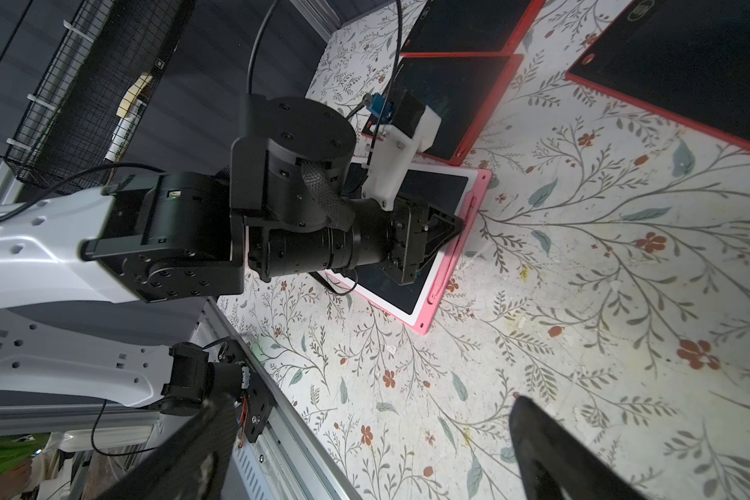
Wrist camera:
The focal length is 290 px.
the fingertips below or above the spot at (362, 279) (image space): below
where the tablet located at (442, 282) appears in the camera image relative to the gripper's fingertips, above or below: above
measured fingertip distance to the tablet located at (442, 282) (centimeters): 23
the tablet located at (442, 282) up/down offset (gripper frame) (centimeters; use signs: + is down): 8
